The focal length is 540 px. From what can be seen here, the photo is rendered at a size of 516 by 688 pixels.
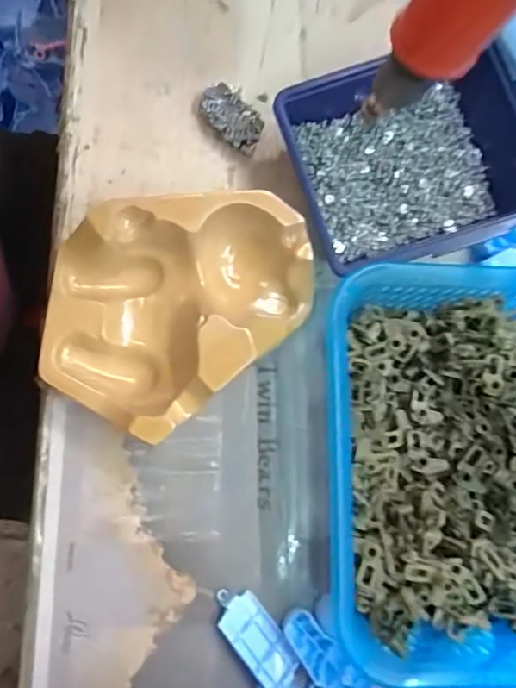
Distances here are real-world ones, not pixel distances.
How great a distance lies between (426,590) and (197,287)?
9.48 inches

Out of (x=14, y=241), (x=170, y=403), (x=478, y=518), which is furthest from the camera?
(x=14, y=241)

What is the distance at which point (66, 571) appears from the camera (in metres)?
0.37

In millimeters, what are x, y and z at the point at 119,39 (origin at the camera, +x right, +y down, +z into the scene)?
(-117, -257, 425)

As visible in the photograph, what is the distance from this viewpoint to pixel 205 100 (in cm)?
41.3

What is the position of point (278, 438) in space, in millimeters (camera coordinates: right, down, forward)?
(12, 67, 412)

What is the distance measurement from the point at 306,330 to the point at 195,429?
0.11 m

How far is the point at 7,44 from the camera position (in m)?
0.66

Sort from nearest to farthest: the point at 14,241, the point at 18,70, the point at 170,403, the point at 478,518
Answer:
the point at 170,403 → the point at 478,518 → the point at 14,241 → the point at 18,70

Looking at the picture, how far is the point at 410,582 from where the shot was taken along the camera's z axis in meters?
0.38

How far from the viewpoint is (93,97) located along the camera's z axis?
0.41 meters

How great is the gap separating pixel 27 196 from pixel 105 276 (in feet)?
0.75

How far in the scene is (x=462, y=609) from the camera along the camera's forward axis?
37.7 centimetres

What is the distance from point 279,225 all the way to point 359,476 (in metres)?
0.18

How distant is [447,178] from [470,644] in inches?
12.47

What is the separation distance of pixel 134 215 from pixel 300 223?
0.11 m

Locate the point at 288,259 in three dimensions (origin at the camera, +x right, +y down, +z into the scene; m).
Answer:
(0.018, -0.060, 0.384)

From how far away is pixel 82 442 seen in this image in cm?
37.5

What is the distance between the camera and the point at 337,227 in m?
0.41

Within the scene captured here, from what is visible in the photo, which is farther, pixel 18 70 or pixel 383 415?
pixel 18 70

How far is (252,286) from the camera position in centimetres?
39.0

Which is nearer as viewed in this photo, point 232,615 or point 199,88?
point 232,615

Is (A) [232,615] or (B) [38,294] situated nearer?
(A) [232,615]
